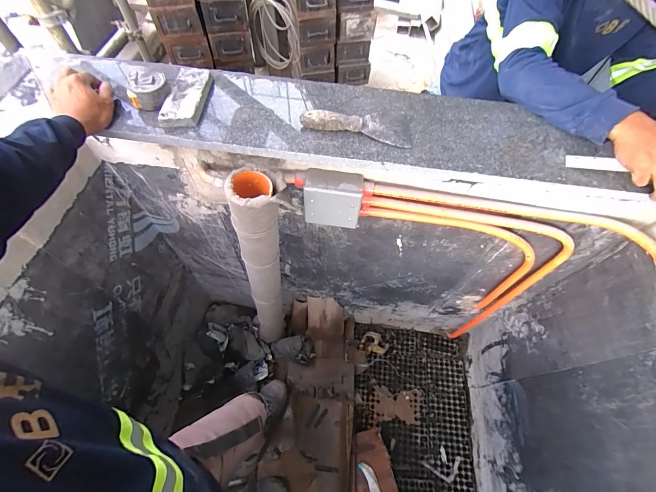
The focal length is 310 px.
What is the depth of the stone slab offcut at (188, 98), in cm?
58.9
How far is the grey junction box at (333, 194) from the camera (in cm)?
67.0
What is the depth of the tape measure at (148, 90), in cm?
57.7
